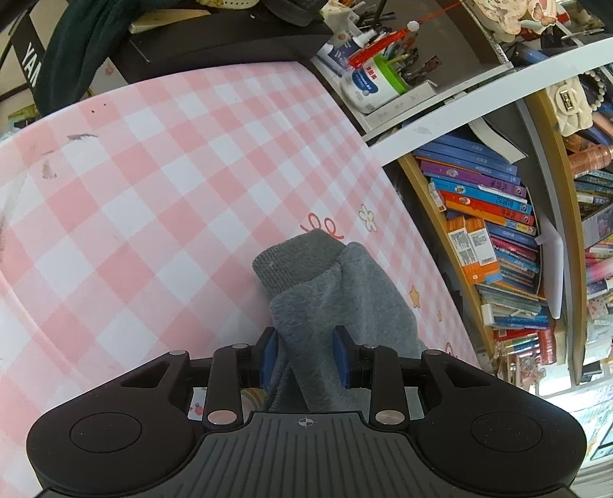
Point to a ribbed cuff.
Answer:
(296, 258)

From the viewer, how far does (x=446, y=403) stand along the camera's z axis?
0.06 m

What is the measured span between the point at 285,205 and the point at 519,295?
0.65 metres

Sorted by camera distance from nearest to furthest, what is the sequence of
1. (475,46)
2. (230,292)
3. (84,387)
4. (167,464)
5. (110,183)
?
(167,464)
(84,387)
(110,183)
(230,292)
(475,46)

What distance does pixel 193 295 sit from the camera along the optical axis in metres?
0.16

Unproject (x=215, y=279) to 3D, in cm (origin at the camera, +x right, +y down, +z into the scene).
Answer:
(-5.7, 0.9, 17.4)

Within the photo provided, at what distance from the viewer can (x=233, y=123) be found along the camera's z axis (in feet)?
0.74

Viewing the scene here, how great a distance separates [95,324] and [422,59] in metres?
0.70

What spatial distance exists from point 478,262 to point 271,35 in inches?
21.26

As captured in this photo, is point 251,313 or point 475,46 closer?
point 251,313

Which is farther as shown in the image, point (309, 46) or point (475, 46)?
point (475, 46)

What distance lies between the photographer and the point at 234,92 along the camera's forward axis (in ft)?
0.79

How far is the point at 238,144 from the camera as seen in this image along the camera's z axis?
0.22 meters

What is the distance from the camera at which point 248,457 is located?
4.7 centimetres

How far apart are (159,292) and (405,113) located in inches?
19.12

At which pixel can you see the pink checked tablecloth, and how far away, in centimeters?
[153, 191], 15.7 centimeters

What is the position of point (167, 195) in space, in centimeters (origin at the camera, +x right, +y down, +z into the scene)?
(-8.9, -4.4, 16.4)

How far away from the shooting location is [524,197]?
44.5 centimetres

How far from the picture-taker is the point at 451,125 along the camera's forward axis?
36.2 cm

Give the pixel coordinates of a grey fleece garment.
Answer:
(338,302)
